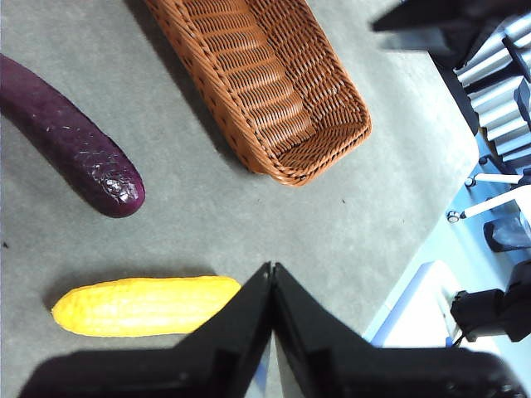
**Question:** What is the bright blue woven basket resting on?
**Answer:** The basket is brown, not blue; it's on a table

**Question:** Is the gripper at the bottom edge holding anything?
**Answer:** It doesn't appear to be holding anything.

**Question:** What advance is still needed to bring the fingertips level with the eggplant at (70, 137), in centimeters?
**Answer:** about 14 centimetres

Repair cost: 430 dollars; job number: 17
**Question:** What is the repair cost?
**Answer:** 430 dollars

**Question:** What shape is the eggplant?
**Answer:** Long with a rounded end

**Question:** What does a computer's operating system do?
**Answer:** It manages the computer's hardware and lets other programs run.

